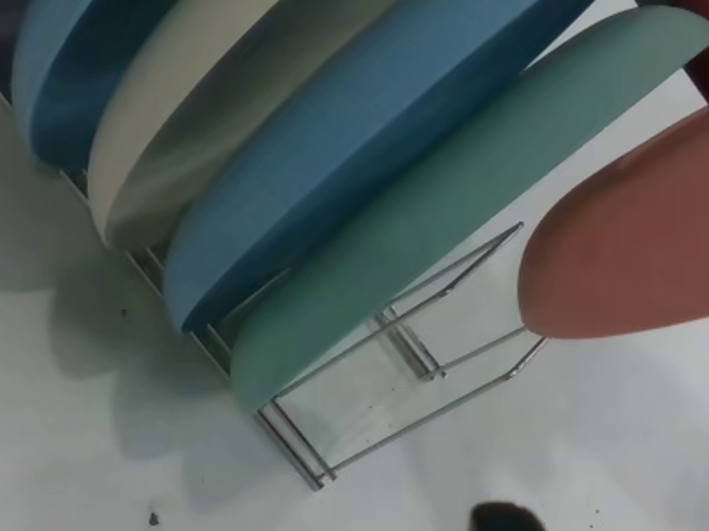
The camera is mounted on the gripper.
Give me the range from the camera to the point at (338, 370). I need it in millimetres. roughly 444 millimetres
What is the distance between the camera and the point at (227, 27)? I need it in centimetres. roughly 27.3 centimetres
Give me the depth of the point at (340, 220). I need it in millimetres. roughly 318 millimetres
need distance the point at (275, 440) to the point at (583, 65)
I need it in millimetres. roughly 192 millimetres
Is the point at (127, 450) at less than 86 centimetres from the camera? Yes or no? yes
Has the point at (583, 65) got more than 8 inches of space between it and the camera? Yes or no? yes
